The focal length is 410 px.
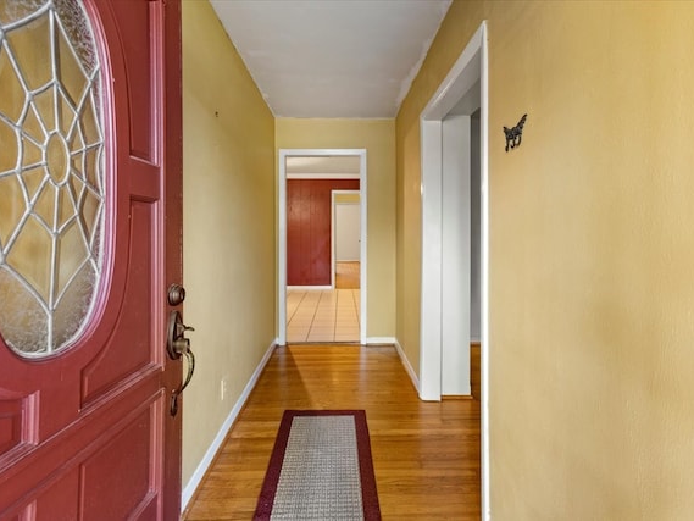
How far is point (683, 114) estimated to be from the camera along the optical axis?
66 cm

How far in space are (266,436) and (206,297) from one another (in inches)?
36.7

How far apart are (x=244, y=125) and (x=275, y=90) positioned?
0.67m

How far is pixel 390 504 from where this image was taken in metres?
1.77

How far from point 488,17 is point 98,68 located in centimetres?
137

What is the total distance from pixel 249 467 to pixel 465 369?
165cm

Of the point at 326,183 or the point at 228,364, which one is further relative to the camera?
the point at 326,183

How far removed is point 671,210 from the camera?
70cm

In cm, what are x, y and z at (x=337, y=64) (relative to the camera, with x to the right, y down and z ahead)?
(-7, -134, 281)

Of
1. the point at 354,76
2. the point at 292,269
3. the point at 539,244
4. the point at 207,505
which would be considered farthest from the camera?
the point at 292,269

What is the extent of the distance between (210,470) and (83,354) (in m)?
1.59

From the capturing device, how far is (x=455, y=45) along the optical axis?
1991 millimetres

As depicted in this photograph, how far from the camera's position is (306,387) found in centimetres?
309

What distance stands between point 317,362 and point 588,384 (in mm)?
2908

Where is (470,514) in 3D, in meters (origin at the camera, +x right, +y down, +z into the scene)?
(0.51, 1.06, 1.72)

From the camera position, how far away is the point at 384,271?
433cm

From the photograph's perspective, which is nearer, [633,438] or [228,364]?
[633,438]

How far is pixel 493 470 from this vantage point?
1527 millimetres

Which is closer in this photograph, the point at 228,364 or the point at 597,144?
the point at 597,144

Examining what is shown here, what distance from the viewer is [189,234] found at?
1.75 m

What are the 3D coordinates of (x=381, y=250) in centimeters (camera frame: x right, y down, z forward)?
(36, -10, 431)

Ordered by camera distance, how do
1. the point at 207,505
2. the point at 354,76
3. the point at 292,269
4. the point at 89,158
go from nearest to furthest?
1. the point at 89,158
2. the point at 207,505
3. the point at 354,76
4. the point at 292,269

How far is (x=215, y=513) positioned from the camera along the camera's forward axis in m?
1.71
